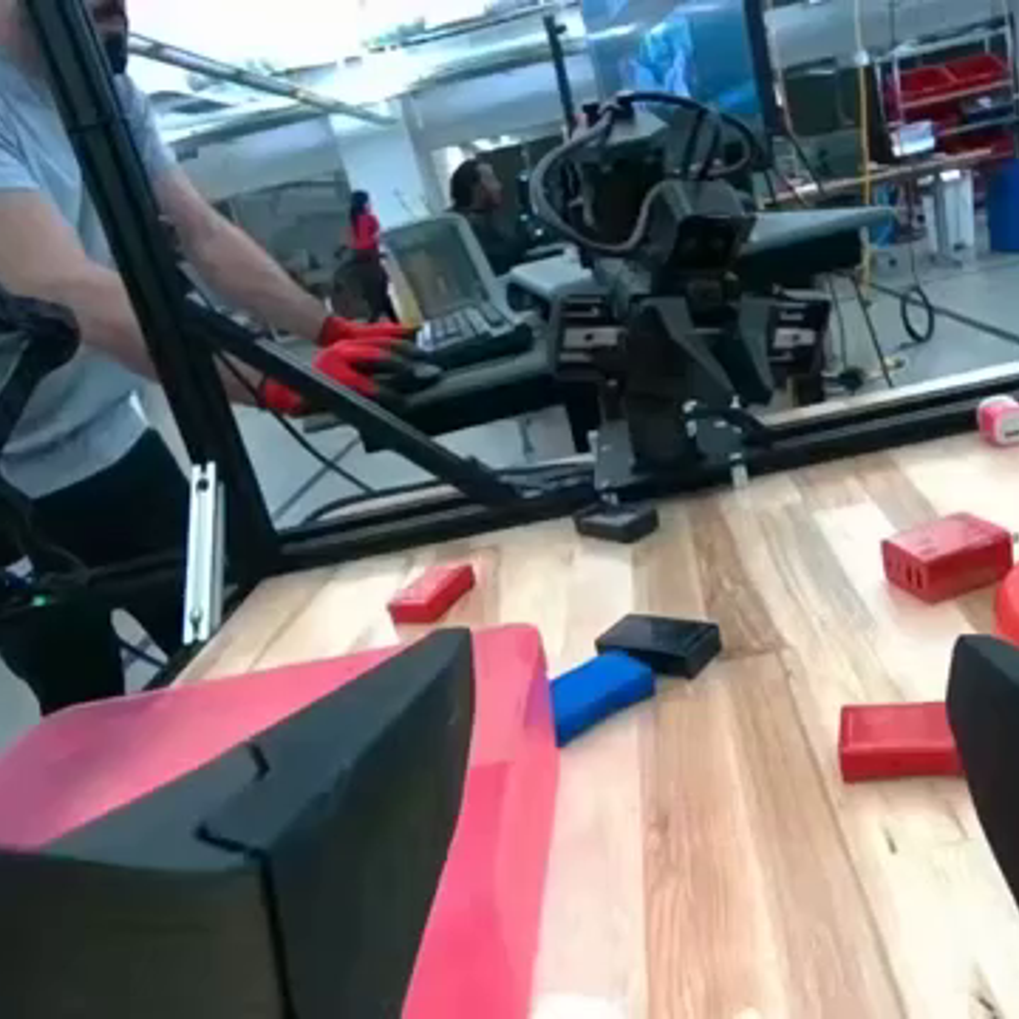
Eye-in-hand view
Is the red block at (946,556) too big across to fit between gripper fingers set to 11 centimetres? No
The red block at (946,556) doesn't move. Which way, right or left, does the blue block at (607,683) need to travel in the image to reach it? right
